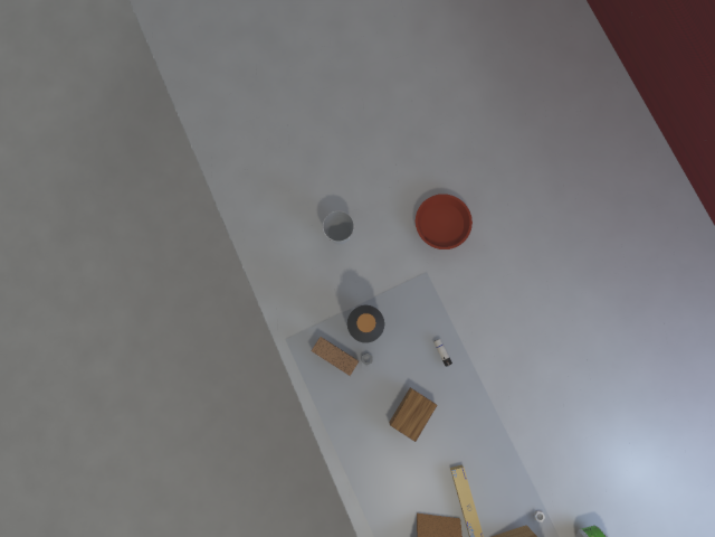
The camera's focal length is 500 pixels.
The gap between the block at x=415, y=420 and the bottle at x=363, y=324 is 4.2 inches.
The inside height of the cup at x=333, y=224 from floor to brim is 2.2 inches.
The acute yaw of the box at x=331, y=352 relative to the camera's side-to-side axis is 32 degrees.
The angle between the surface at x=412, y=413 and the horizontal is 0 degrees.
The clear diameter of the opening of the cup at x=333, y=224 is 2.1 inches.
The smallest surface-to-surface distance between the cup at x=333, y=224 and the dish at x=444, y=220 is 4.6 inches.
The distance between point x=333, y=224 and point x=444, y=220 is 8.3 inches.
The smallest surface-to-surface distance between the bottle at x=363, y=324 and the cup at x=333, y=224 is 4.8 inches.
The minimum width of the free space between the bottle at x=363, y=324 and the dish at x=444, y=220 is 6.2 inches.
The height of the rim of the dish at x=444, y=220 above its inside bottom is 0.7 inches.
